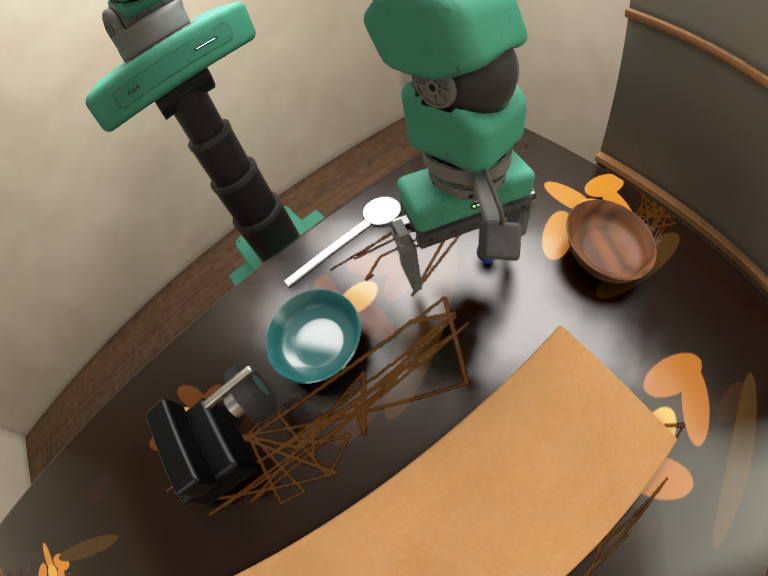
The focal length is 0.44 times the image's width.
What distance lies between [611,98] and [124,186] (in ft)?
6.37

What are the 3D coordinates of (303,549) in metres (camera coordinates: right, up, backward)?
(-0.077, -0.251, -0.253)

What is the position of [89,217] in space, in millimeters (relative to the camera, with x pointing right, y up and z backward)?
(-1277, 306, -1065)

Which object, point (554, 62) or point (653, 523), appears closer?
point (653, 523)

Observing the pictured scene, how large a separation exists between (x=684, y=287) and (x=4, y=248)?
2076 millimetres

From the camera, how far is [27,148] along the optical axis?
0.70 meters

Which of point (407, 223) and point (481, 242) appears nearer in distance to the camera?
point (481, 242)

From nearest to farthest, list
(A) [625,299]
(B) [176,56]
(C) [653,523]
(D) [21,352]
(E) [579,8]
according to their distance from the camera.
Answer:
(C) [653,523], (A) [625,299], (B) [176,56], (E) [579,8], (D) [21,352]

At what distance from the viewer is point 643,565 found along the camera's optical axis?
7.08 inches

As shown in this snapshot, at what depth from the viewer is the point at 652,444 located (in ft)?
0.78

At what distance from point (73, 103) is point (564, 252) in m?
1.57

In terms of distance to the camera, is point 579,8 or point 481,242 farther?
point 579,8

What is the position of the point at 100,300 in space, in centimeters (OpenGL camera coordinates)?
(-143.4, -6.3, -130.3)

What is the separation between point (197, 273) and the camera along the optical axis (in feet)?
5.05

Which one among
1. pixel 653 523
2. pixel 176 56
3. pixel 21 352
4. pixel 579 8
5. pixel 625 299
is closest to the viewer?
pixel 653 523

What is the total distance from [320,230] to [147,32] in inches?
20.96

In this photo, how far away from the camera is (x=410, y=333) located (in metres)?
0.36

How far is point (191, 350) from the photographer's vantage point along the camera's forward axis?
1.335ft

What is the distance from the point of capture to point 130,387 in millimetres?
393

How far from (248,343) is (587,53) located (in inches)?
51.52

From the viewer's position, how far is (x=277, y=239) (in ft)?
3.24

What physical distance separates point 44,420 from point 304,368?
233.5 centimetres

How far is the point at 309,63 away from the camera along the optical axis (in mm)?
1331
